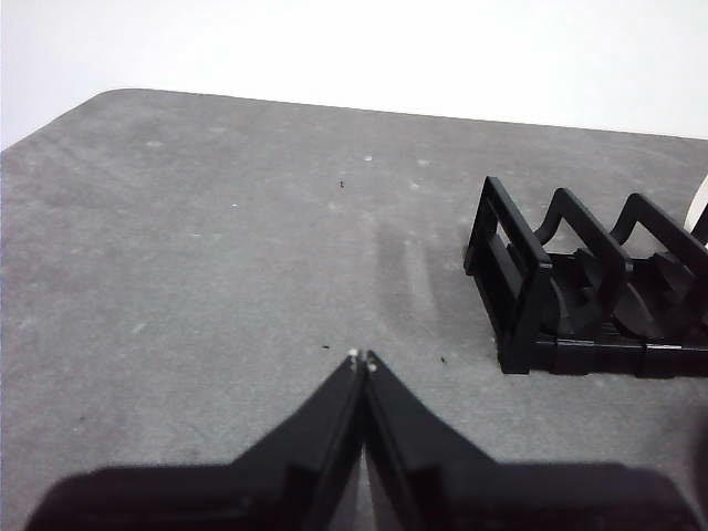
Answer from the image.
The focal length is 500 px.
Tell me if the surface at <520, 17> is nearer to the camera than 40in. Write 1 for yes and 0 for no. 1
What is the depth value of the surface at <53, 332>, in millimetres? 297mm
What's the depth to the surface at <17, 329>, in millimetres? 297mm
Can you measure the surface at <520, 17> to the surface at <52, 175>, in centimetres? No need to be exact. 60cm
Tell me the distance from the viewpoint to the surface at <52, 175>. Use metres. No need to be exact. 0.47m
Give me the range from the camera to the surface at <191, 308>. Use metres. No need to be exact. 0.33m
